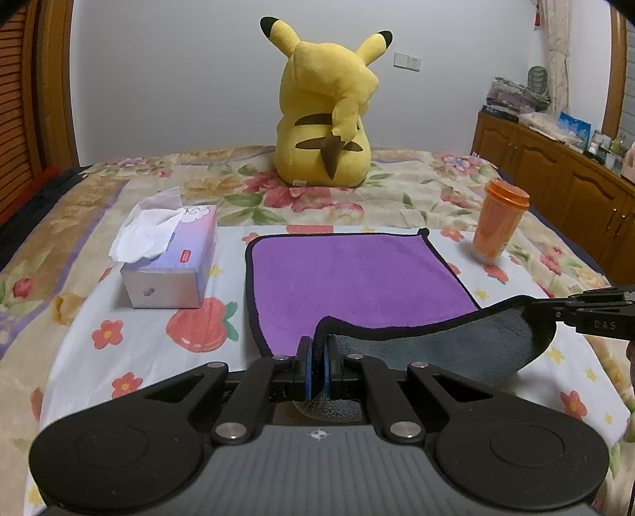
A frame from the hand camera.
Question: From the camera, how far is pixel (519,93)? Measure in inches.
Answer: Around 46.5 inches

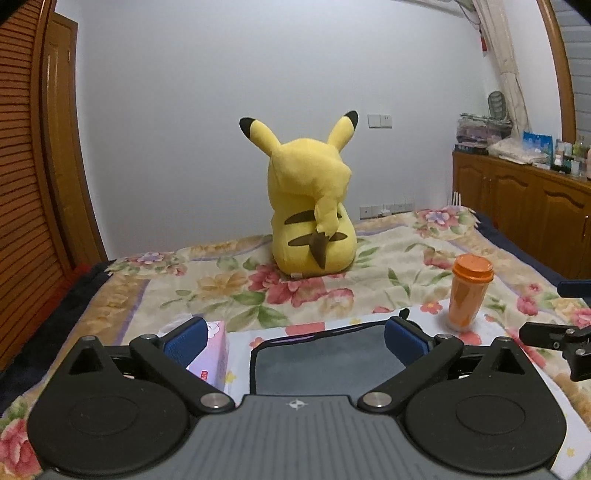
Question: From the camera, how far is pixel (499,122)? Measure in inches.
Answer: Around 49.9 inches

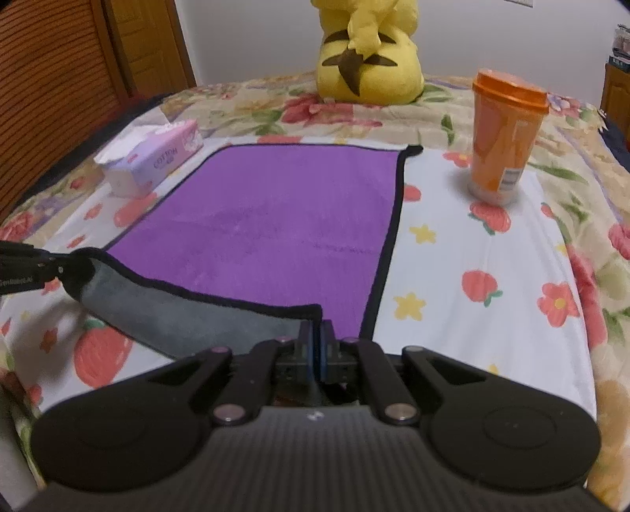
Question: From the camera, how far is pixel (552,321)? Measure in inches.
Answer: Around 6.6 inches

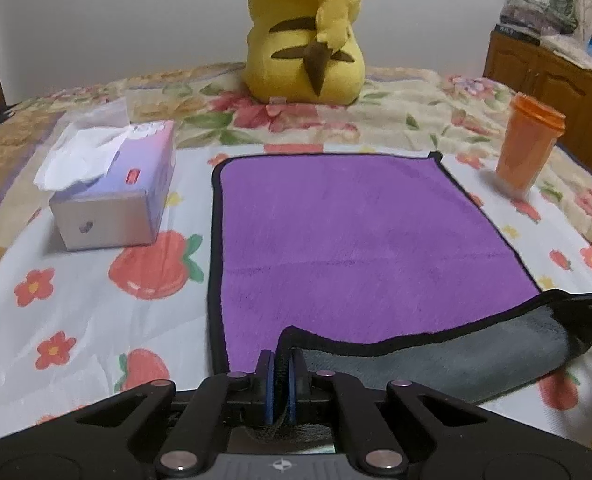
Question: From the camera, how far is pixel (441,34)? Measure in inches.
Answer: Around 57.3 inches

